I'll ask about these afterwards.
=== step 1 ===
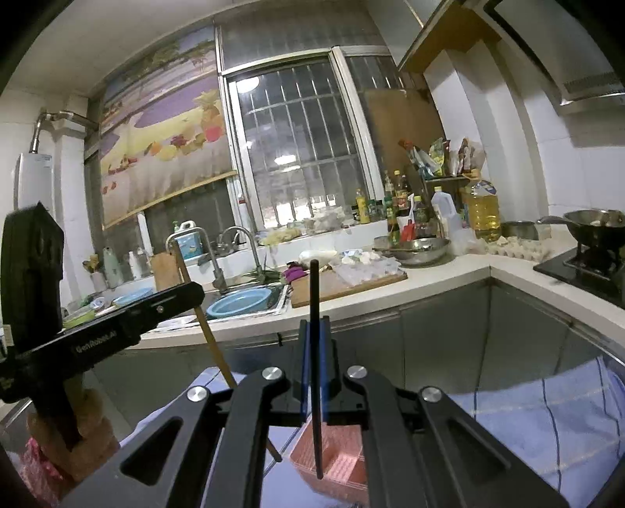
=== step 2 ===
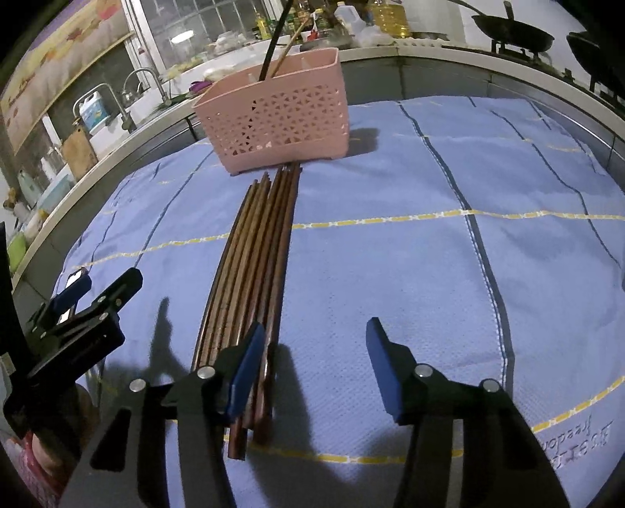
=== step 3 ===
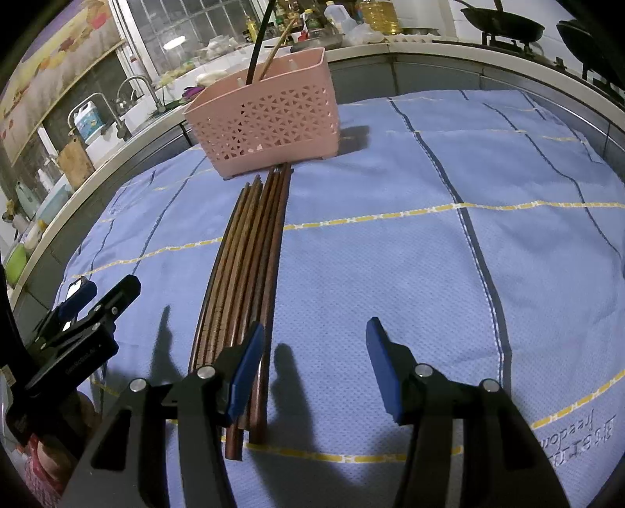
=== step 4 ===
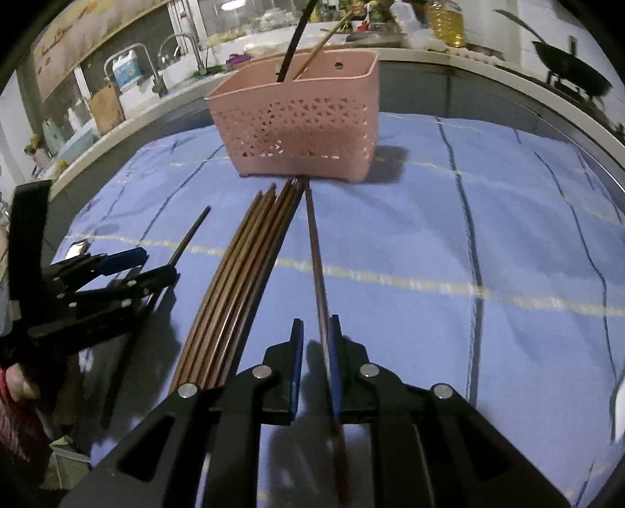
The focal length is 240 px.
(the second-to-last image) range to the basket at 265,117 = 20.4 centimetres.
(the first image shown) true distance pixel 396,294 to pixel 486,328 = 45.0 centimetres.
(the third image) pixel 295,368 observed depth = 12.6 centimetres.
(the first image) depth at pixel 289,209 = 137.4 centimetres.
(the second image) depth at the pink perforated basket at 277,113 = 20.3 centimetres.
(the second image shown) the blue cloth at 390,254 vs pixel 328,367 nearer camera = Pixel 328,367.
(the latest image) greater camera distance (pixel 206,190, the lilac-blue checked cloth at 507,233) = Pixel 206,190.
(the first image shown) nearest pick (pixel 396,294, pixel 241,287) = Pixel 396,294.
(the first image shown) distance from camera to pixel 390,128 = 113.4 centimetres.
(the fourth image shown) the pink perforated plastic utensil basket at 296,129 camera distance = 18.7 centimetres.
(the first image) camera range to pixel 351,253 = 106.2 centimetres.
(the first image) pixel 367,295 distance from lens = 71.4 centimetres.
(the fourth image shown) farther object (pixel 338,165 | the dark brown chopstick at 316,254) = Pixel 338,165.
